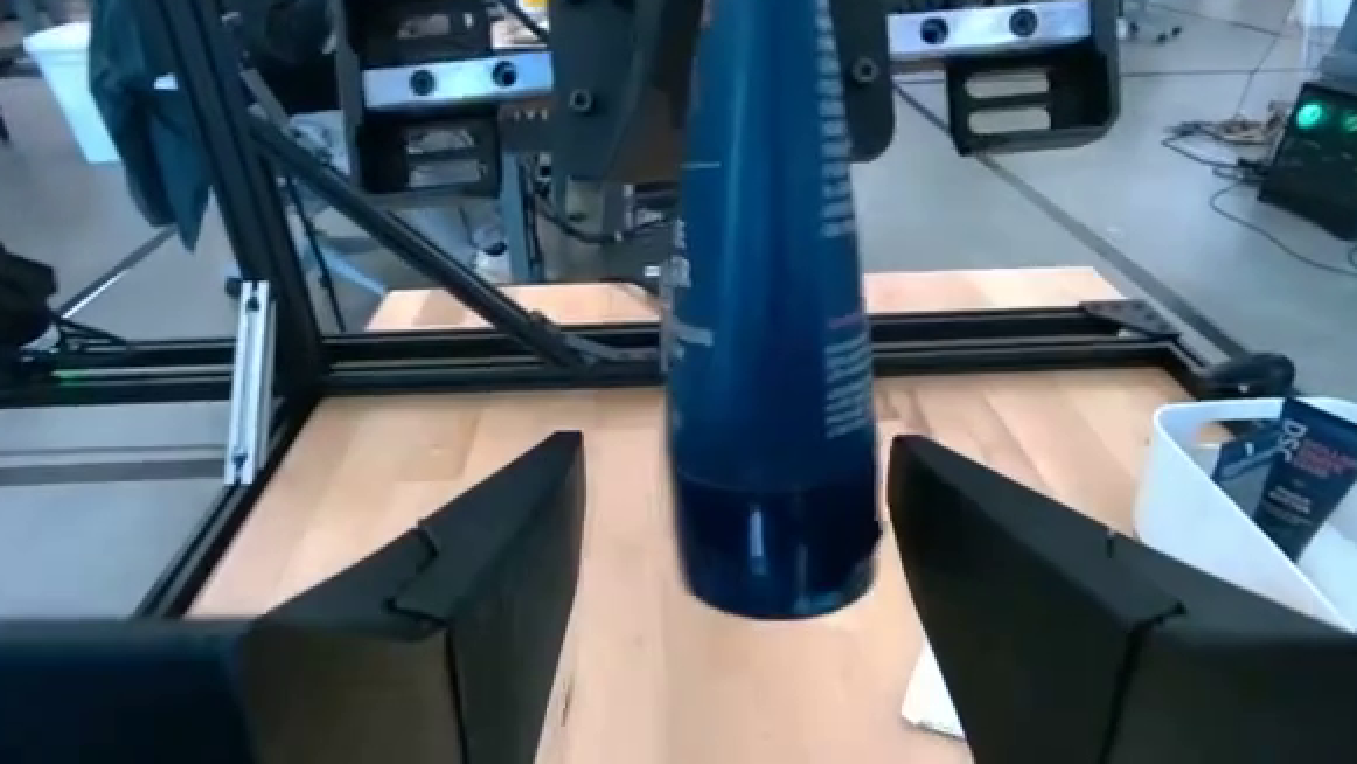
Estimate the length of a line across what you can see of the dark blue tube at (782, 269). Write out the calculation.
Actual size ~ 2.2 cm
Edge pixels: (668, 273), (857, 267)
Apparent size = sqrt((857 - 668)**2 + (273 - 267)**2) = 189 px
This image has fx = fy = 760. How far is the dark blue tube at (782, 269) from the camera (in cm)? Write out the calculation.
Distance from the camera = focal length * actual size / apparent size = 760 * 2.2 / 189 = 8.8 cm
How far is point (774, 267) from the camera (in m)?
0.09
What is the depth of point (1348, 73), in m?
2.83
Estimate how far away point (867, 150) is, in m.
0.17
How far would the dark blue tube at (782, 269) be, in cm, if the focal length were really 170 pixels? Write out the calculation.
Distance from the camera = focal length * actual size / apparent size = 170 * 2.2 / 189 = 2.0 cm
